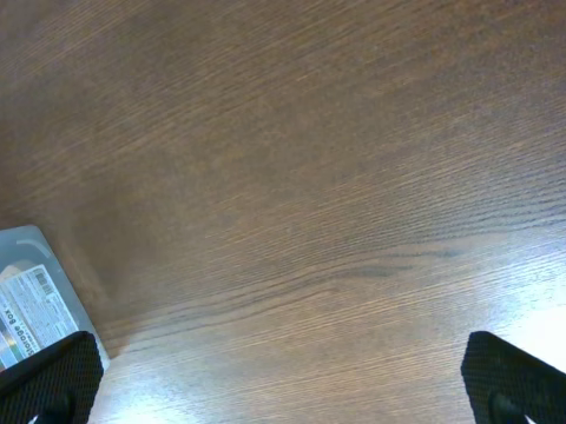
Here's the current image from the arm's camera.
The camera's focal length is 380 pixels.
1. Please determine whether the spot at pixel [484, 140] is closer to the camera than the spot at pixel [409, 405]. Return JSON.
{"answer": true}
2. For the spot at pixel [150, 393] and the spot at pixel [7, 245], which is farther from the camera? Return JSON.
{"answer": "spot at pixel [150, 393]"}
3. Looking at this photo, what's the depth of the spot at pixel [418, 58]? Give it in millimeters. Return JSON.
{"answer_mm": 273}
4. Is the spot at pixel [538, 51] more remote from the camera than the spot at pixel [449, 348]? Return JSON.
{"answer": false}
